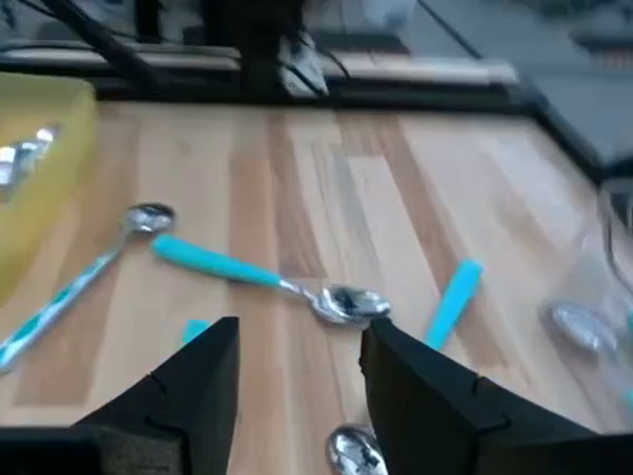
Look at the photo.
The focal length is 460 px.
If the teal-and-white patterned handle switched sides relative to the gripper, would it end up on the camera's right?
Answer: Yes.
Would the centre of the photo get closer to the teal-and-white patterned handle if the teal-and-white patterned handle were nudged slightly rightward?
Answer: Yes.
